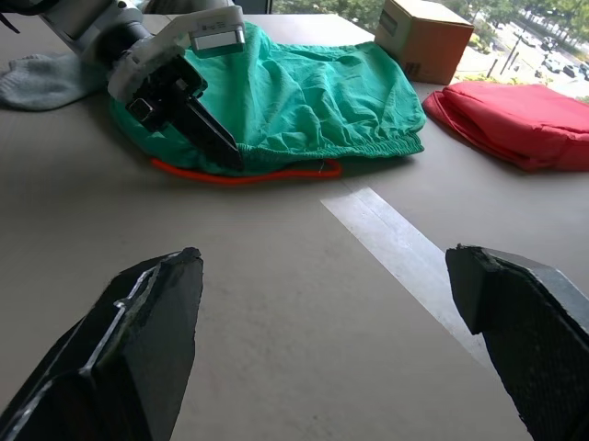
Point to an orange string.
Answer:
[236, 178]

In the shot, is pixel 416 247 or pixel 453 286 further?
pixel 416 247

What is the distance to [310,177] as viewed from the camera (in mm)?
332

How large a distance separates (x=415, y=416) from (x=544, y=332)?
141 mm

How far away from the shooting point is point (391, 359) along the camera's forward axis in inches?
8.06

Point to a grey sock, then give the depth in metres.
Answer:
(46, 80), 0.389 metres

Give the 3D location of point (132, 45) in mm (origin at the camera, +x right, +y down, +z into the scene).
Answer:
(-127, -136, 278)

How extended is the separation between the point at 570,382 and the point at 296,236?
0.219 metres

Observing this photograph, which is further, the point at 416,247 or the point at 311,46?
the point at 311,46

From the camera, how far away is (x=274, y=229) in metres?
0.278

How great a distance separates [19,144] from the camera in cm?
32.5

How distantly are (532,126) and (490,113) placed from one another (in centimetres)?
4.6

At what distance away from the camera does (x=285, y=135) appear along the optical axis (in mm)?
341

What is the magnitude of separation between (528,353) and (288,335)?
15.6 centimetres

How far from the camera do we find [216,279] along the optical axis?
238 millimetres

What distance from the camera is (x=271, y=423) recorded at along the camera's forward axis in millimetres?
176

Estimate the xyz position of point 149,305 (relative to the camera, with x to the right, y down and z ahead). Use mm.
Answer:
(-27, 16, 67)

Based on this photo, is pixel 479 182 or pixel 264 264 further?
pixel 479 182

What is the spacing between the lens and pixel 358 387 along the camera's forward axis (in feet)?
0.630
